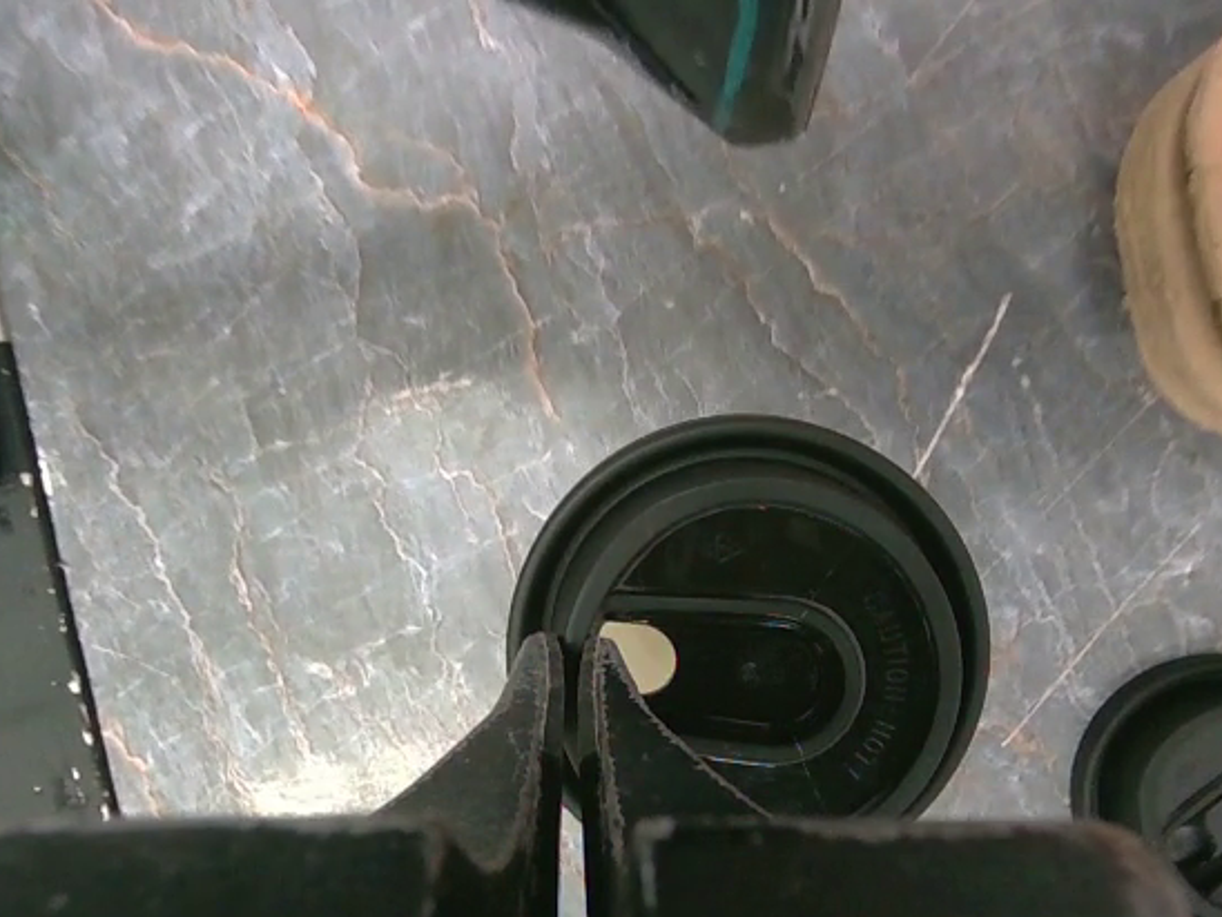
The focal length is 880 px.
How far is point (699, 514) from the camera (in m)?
0.149
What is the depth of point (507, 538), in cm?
29.4
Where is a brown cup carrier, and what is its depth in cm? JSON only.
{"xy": [1211, 168], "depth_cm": 19.7}
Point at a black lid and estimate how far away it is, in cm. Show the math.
Position in the image: (1194, 757)
Opposite edges: (1187, 659), (1187, 886)
Size in the image = 886 - 659 = 227 px
Physical size ≈ 6.8 cm
Depth = focal length × physical size / size in the image = 880 × 6.8 / 227 = 26.4 cm
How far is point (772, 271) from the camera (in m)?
0.281
